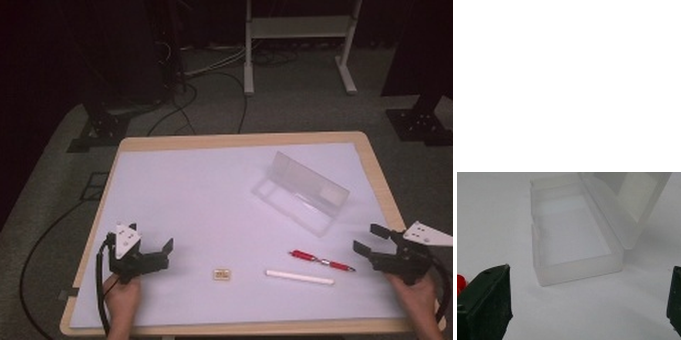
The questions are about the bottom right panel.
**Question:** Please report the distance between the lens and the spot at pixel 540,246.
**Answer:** It's roughly 24.2 cm from the lens.

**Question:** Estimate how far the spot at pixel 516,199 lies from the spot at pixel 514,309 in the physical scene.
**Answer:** I get 21.8 cm.

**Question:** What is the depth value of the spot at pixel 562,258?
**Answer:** Looks like 22.3 cm.

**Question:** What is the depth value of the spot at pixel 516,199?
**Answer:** The spot at pixel 516,199 sits about 35.5 cm away.

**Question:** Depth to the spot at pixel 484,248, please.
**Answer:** I'd estimate 25.4 cm.

